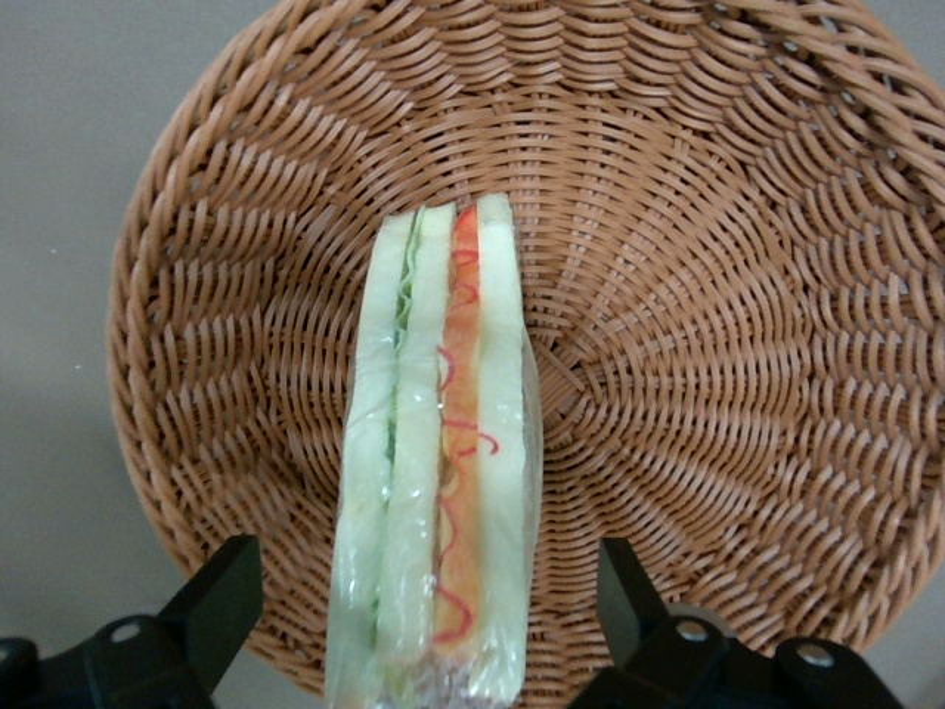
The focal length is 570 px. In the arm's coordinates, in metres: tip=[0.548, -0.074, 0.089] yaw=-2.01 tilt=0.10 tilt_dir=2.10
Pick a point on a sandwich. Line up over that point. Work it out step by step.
Sandwich: at (437, 473)
Where the gripper would land: (433, 545)
Error right in the image ≈ 0.004 m
Error up in the image ≈ 0.027 m
Image right, in the arm's axes = (cos(yaw), sin(yaw)) = (cos(-2.01), sin(-2.01)) = (-0.425, -0.905)
Image up, in the arm's axes = (-sin(yaw), cos(yaw)) = (0.905, -0.425)
Move = error right × image right + error up × image up = 0.004 × (-0.425, -0.905) + 0.027 × (0.905, -0.425) = (0.023, -0.015) m
Target = tip + move = (0.548, -0.074) + (0.023, -0.015) = (0.571, -0.089) m
Length of the move = √(0.023² + (-0.015)²) = 0.027 m
Lined up already (within 0.02 m)? 0.027 ≥ 0.02, so no
